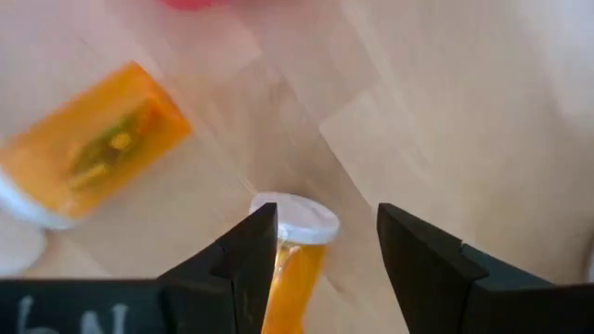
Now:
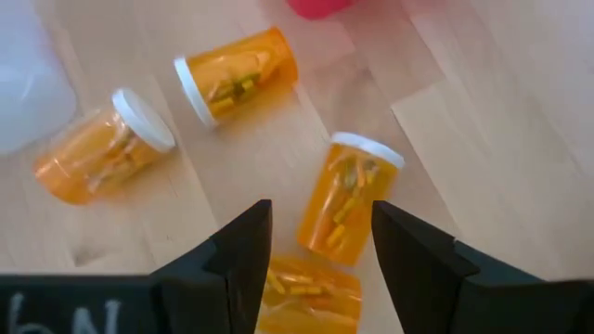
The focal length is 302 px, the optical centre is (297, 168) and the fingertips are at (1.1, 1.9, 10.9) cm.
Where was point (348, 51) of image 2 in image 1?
[252, 59]
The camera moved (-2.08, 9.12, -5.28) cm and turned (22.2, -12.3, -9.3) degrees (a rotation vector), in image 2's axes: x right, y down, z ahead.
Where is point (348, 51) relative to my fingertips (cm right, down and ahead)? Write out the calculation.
In image 1: (252, 59)
Lens distortion: small
Corrected for the turn = (252, 59) rotated by (-22.2, 12.3, 9.3) degrees = (326, 180)
Disparity in y = 180 - 51 = 129 px
Pixels from centre = 180 - 168 = 12 px
Depth = (focal length * move down - pixels from centre * move ahead) / disparity = (302 * 9.12 - 12 * (-5.28)) / 129 = (2754.24 - (-63.36)) / 129 = 2817.6 / 129 = 21.8 cm
Right of the camera = (x - centre x) * depth / focal length = (348 - 297) * 21.8 / 302 = 3.7 cm
Down from the camera = (y - centre y) * depth / focal length = (51 - 168) * 21.8 / 302 = -8.4 cm
From the fingertips = (right, down, depth) - fingertips = (3.7, -8.4, 21.8) - (1.1, 1.9, 10.9) = (2.6, -10.3, 10.9) cm
If I closed now, would that point be between the fingertips? no
